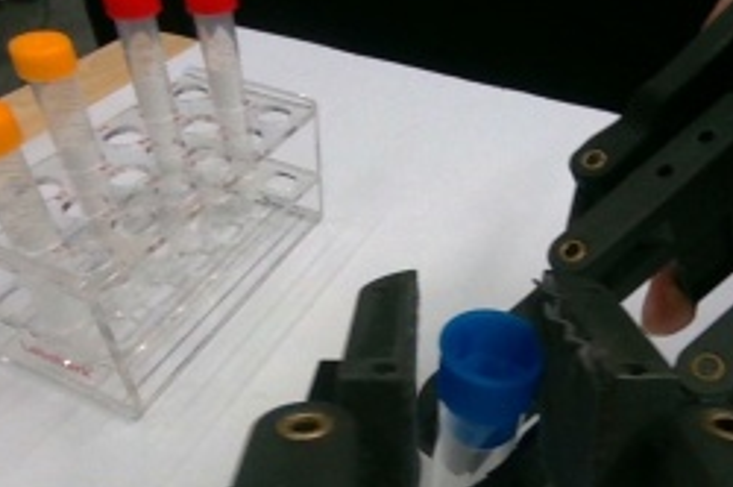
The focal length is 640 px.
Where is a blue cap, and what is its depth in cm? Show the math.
Location: (491, 371)
Endpoints: (489, 312), (489, 447)
Size in the image = 447 - 312 = 135 px
Physical size ≈ 2.2 cm
Depth = focal length · physical size / size in the image = 640 · 2.2 / 135 = 10.4 cm
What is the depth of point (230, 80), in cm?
30.0
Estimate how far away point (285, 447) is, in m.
0.068
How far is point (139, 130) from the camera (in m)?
0.293
